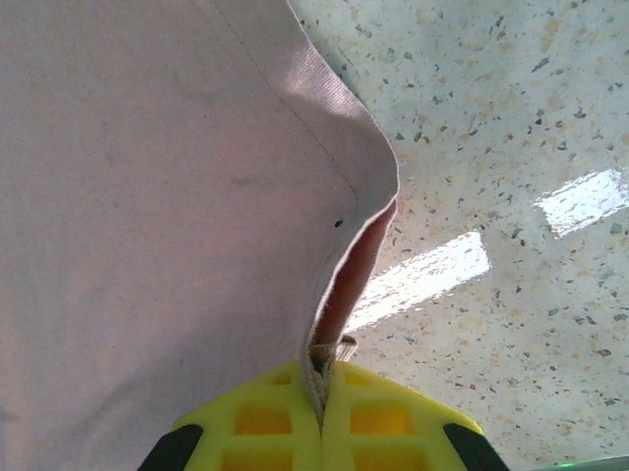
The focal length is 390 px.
Are the camera and the surface at 372,31 separated by more than 200 millimeters? Yes or no? -> no
Estimate the distance between the camera and the surface at 67,175. Answer in millimetres. A rough figure will do. Digits only. -> 179
At what distance from the camera does the surface at 492,239 appear, in millimetres? A rough figure will do. Digits only. -> 130
What is the distance between the camera and the surface at 391,363, in millimetres? A rough figure will do. Digits only. -> 168
which of the surface at 260,44 and the surface at 131,327 does the camera see from farther away -> surface at 131,327
What is the distance between the surface at 391,363 and the surface at 131,327, measured point to point, in millimetres? A rough figure will do. Digits only. -> 144
Along the viewing direction, how far away is the surface at 223,20, in millimetres? A rough figure will do. Digits only. -> 127
